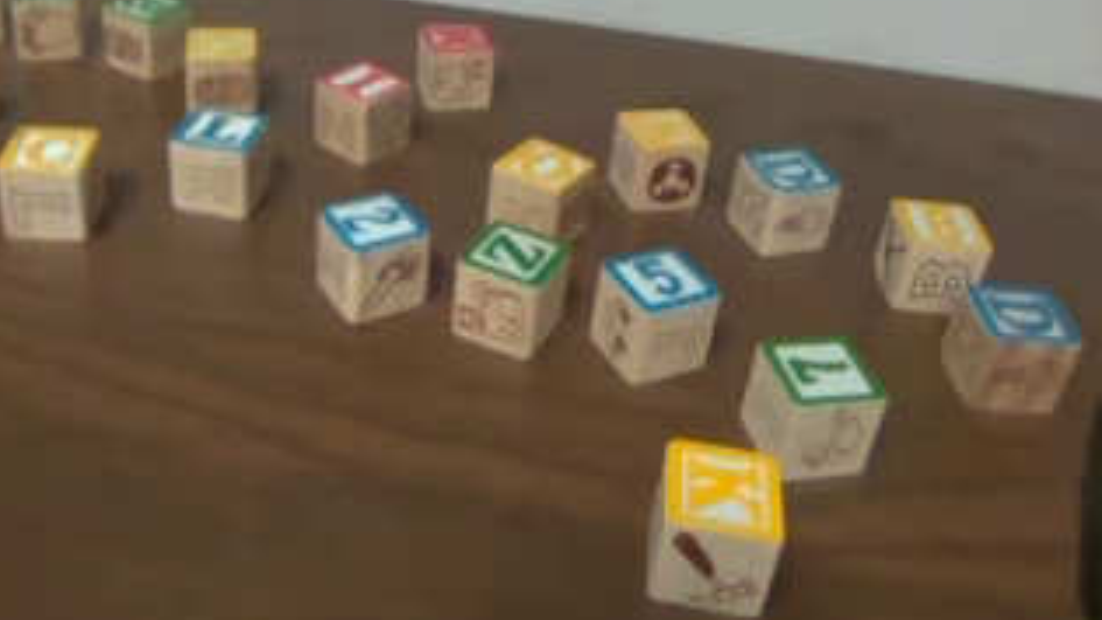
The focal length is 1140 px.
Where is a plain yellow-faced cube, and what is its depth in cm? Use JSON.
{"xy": [932, 253], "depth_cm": 40.9}
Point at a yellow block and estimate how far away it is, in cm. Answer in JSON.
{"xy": [218, 43], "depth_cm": 49.4}
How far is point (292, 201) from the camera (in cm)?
45.1
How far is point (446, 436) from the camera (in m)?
0.35
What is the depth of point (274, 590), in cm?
29.3
